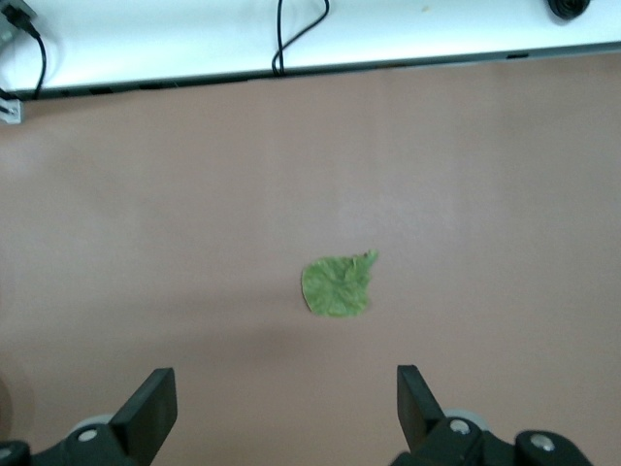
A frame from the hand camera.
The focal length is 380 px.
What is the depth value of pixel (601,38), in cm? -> It's 63.6 cm away.
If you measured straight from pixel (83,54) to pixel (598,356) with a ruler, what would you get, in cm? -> ~102.3 cm
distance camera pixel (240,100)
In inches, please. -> The depth is 25.7 in.
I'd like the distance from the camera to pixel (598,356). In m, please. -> Somewhere near 0.612 m.
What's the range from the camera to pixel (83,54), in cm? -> Looks like 66.4 cm.
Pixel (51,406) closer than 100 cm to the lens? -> Yes
